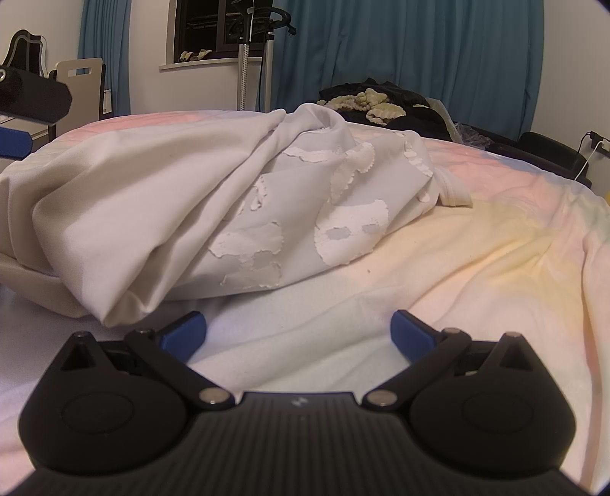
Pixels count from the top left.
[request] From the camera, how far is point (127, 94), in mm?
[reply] approximately 1457 mm
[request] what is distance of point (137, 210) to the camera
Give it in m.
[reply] approximately 0.113 m
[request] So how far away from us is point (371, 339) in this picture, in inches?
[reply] approximately 5.4 in
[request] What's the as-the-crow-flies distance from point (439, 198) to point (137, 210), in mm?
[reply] approximately 256 mm
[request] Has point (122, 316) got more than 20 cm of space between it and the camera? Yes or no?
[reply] no
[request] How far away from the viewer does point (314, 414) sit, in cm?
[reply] approximately 5.2 cm
